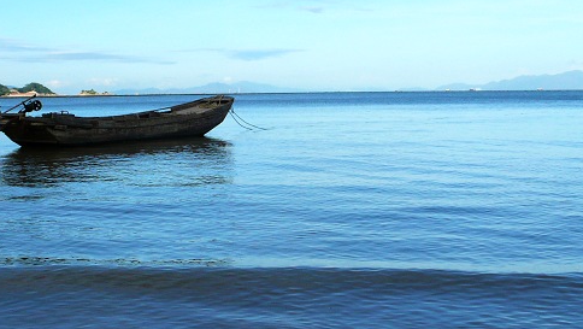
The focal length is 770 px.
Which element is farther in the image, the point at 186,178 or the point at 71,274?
the point at 186,178

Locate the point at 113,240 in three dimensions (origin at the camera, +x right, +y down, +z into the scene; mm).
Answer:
(-3120, 1330, 13463)

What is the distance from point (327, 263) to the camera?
11.2m

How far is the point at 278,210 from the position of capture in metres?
17.0

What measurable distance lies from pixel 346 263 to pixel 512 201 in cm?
727

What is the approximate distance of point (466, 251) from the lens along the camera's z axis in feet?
39.5

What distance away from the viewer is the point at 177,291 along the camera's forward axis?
983cm

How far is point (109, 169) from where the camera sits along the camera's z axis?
26.6 m

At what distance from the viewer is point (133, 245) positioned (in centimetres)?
1297

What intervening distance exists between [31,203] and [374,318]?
12.9m

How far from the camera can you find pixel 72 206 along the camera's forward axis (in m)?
18.1

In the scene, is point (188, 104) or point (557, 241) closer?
point (557, 241)

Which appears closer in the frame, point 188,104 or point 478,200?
point 478,200

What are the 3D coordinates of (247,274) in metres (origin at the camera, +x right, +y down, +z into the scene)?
(-0.61, 1.50, 10.65)

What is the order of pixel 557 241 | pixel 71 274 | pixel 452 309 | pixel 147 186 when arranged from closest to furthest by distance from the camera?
pixel 452 309 → pixel 71 274 → pixel 557 241 → pixel 147 186

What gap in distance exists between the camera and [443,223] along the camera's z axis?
47.9 feet

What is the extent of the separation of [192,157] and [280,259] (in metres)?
20.5

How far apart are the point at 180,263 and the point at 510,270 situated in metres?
4.68

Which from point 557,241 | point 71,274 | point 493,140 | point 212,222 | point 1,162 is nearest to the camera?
point 71,274

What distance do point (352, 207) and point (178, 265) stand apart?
6.36 metres

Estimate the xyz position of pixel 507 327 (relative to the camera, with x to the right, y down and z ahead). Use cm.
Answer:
(224, 169, 820)

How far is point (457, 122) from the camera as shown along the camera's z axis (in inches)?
2346

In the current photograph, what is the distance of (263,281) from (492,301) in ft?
9.57
